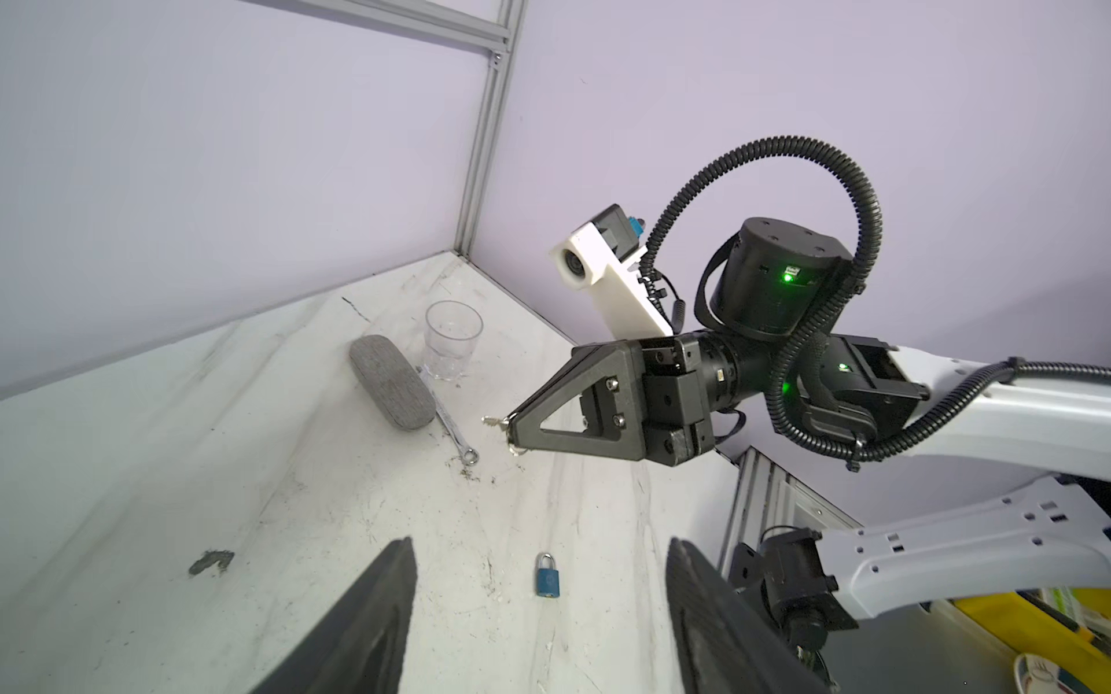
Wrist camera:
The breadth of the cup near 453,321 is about 2.9 inches.
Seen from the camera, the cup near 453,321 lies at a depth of 23.5 inches.
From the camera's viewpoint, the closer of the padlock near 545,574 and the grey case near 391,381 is the padlock.
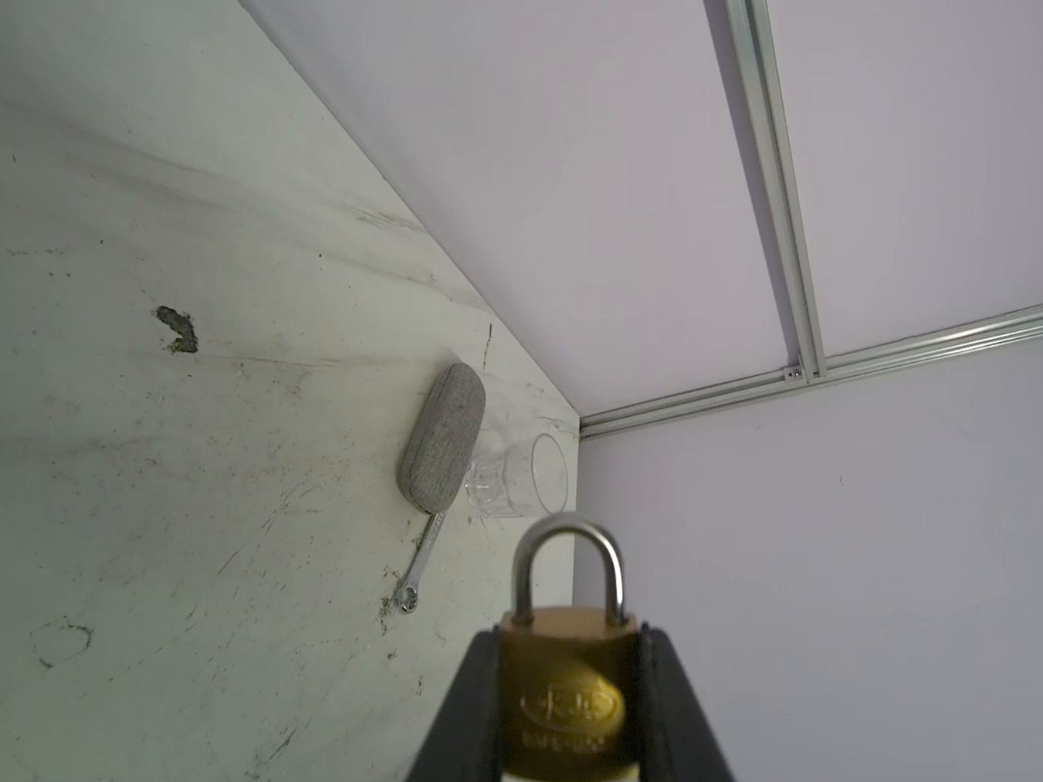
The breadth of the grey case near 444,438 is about 2.4 inches.
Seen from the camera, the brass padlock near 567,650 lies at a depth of 3.1 inches.
